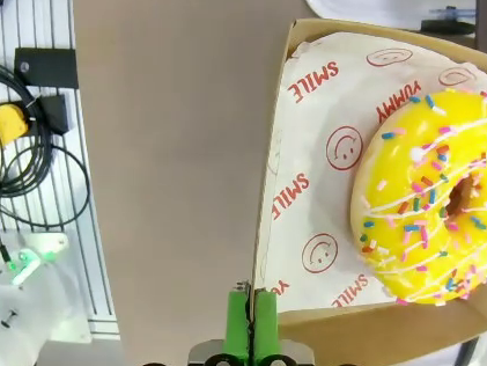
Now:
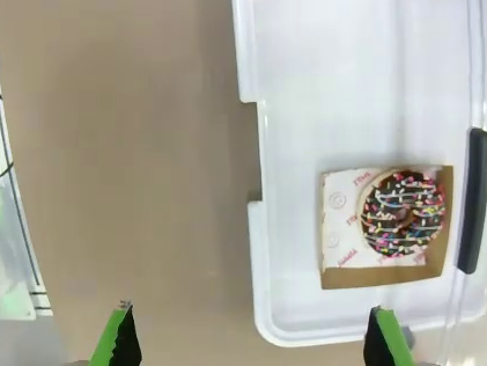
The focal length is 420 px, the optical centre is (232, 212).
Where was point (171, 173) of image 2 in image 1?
[239, 257]
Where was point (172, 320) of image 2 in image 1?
hidden
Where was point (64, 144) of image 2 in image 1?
[148, 227]
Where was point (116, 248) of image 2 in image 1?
[186, 309]
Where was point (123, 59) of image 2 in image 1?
[205, 164]
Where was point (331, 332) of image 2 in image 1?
out of view
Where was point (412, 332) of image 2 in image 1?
out of view
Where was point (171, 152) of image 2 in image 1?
[241, 241]
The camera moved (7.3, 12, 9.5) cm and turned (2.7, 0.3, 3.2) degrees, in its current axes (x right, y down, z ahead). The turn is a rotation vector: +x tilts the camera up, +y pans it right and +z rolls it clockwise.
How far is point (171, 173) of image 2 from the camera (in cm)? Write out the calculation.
Same point in image 1: (239, 257)
Lens distortion: small
Corrected for the turn = (239, 257) rotated by (-2.7, -0.3, -3.2) degrees = (240, 277)
Shift in y = 277 − 173 = 104 px
Pixels from centre = 277 − 212 = 65 px
Depth = (focal length × move down − pixels from centre × move ahead) / shift = (420 × 12 − 65 × 9.5) / 104 = (5040 − 617.5) / 104 = 4422.5 / 104 = 42.5 cm
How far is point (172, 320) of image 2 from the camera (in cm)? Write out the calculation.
Same point in image 1: hidden, so can't triangulate
Depth ≈ 49.0 cm
